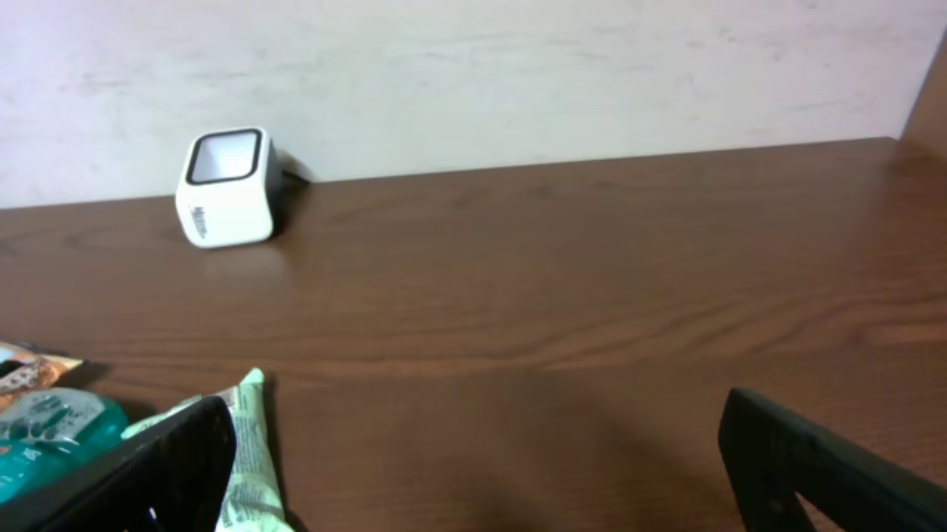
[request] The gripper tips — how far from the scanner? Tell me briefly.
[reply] 44.2 cm in a straight line.
